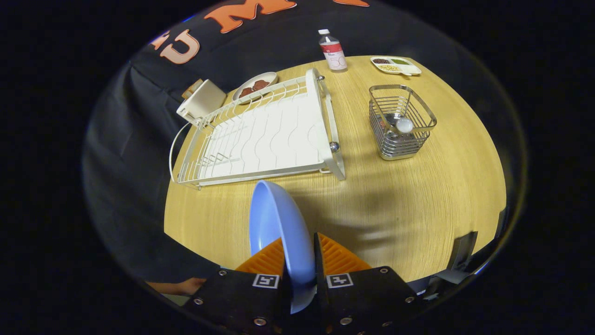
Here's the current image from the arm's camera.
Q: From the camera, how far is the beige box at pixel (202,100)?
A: 41.8 centimeters.
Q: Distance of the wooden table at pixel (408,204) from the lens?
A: Roughly 19.2 centimeters.
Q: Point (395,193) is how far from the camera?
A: I'd say 20.9 centimeters.
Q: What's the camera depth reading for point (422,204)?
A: Approximately 18.2 centimeters.
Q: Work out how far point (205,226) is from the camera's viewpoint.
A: Depth: 32.4 centimeters.
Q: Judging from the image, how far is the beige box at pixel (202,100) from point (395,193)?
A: About 66.6 centimeters apart.
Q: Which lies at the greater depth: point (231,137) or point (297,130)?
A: My answer is point (231,137).
